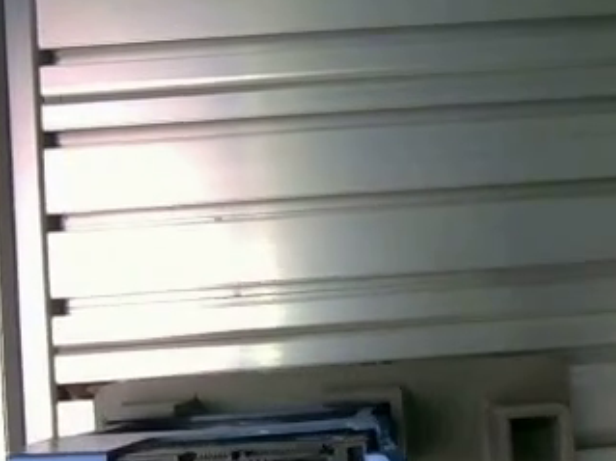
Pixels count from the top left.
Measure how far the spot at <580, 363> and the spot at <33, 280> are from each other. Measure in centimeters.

Roughly 26.0 cm.

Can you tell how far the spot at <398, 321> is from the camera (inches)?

Somewhere near 14.0 in.

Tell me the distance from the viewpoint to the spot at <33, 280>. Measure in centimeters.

The depth is 37.3 cm.

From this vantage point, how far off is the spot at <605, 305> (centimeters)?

34.8 cm or so.

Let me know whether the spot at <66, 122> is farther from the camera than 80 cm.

no

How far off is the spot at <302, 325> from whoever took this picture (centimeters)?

I'd say 36.0 cm.

